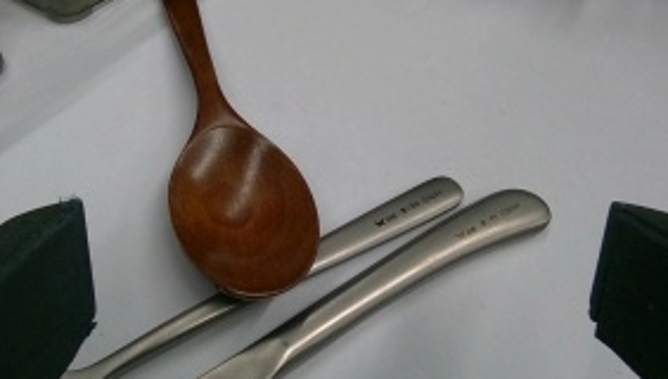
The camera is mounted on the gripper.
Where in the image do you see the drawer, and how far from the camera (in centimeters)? Drawer not visible.
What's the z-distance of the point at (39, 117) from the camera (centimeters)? Approx. 17.4 cm.
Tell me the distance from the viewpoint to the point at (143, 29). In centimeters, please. Approx. 21.5 cm.
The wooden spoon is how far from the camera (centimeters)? Approx. 14.3 cm.
